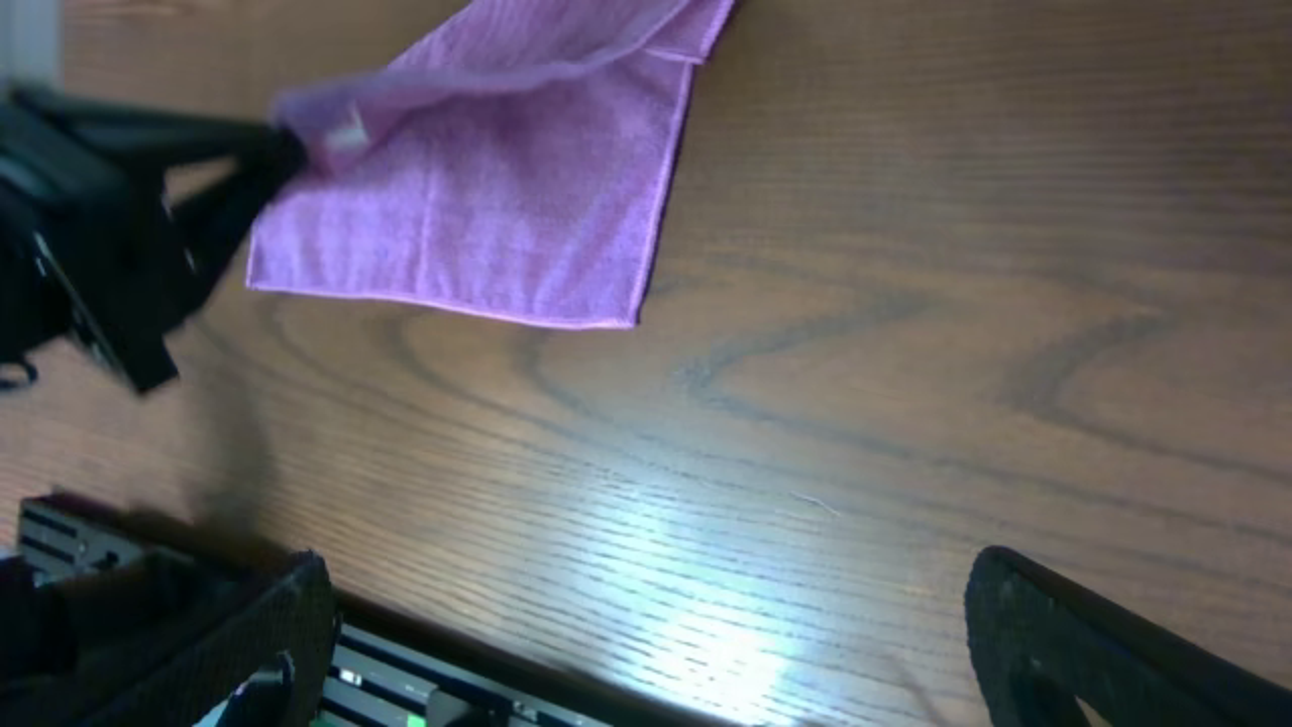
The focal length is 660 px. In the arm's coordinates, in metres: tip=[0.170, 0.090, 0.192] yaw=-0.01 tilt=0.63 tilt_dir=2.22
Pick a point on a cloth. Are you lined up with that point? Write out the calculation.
Cloth: pixel (473, 204)
Where the gripper would land, going straight down: (835, 466)
Gap right in the picture ~ -0.193 m
Gap up in the picture ~ 0.136 m
Picture right, in the arm's axes = (cos(yaw), sin(yaw)) = (cos(-0.01), sin(-0.01)) = (1.000, -0.010)
Picture up, in the arm's axes = (-sin(yaw), cos(yaw)) = (0.010, 1.000)
Move = gap right * picture right + gap up * picture up = -0.193 * (1.000, -0.010) + 0.136 * (0.010, 1.000) = (-0.192, 0.138) m
New position = tip + move = (0.170, 0.090) + (-0.192, 0.138) = (-0.022, 0.228) m
Length of the move = sqrt((-0.192)**2 + 0.138**2) = 0.236 m
Lined up (within 0.02 m)? 0.236 >= 0.02, so no
